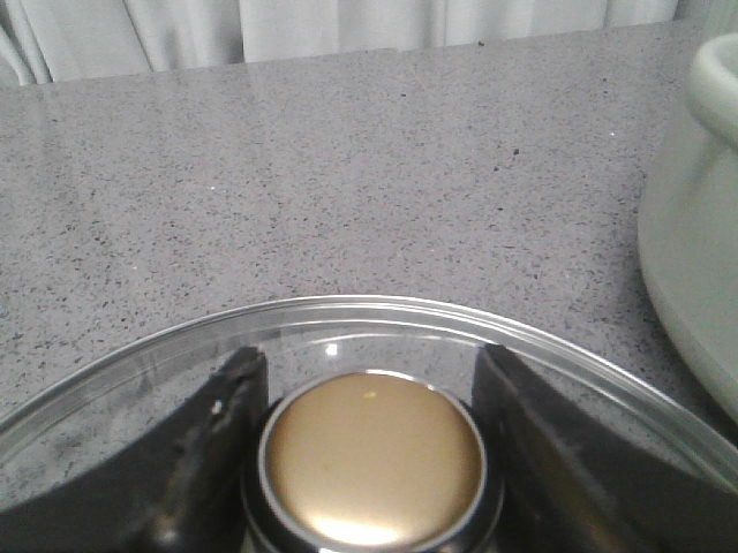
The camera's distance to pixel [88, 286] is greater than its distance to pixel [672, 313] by 0.078 m.
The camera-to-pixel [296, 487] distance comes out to 0.085 m.
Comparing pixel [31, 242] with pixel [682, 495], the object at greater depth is pixel [31, 242].
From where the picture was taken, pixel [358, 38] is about 0.501 m away.
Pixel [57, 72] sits 0.462 m from the camera.
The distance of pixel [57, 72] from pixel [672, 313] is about 0.476 m.
